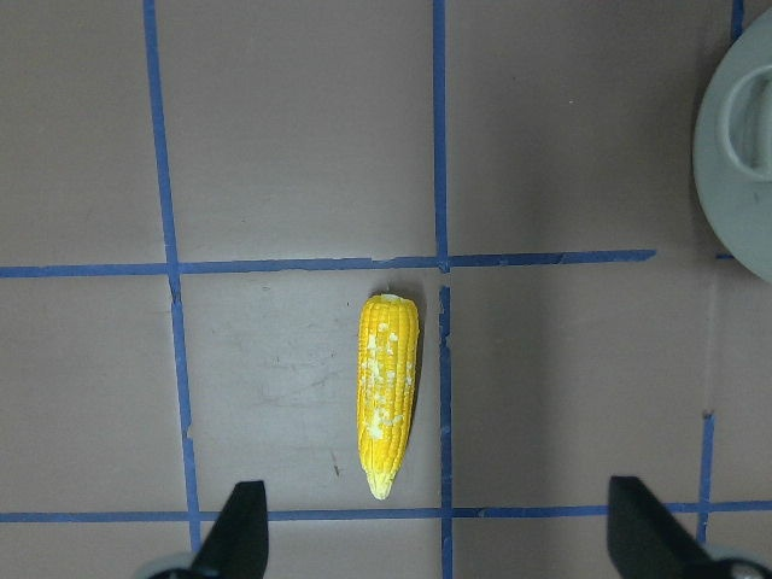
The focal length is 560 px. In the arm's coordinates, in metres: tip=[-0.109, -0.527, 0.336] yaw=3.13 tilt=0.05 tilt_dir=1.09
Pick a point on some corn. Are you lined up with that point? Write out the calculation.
Corn: at (390, 316)
Spot straight below the gripper: (412, 306)
Error right in the picture ≈ -0.019 m
Error up in the picture ≈ -0.007 m
Picture right, in the arm's axes = (cos(yaw), sin(yaw)) = (cos(3.13), sin(3.13)) = (-1.000, 0.012)
Picture up, in the arm's axes = (-sin(yaw), cos(yaw)) = (-0.012, -1.000)
Move = error right · picture right + error up · picture up = -0.019 · (-1.000, 0.012) + (-0.007) · (-0.012, -1.000) = (0.019, 0.007) m
Goal = tip + move = (-0.109, -0.527) + (0.019, 0.007) = (-0.090, -0.520) m
Distance to move = √(0.019² + 0.007²) = 0.02025 m
Lined up (within 0.02 m)? 0.02025 ≥ 0.02, so no
